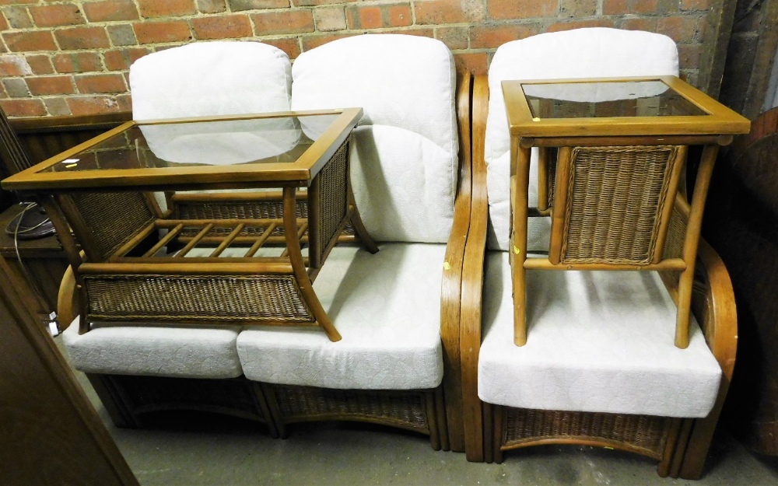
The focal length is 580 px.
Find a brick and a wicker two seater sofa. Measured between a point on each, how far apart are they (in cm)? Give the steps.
Brick: at (499, 35), depth ≈ 173.5 cm
Wicker two seater sofa: at (352, 277), depth ≈ 161.5 cm
Offset across the image ≈ 84.0 cm
Depth offset = 173.5 - 161.5 = 12.0 cm
Straight-line distance = √(offset across the image² + depth offset²) = √(84.0² + 12.0²) = 84.9 cm
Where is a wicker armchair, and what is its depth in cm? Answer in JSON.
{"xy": [586, 347], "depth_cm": 130.5}
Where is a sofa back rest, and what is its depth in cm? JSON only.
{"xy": [549, 66], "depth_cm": 153.1}
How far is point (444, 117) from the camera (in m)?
1.624
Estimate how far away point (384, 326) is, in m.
1.403
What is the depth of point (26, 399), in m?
0.894
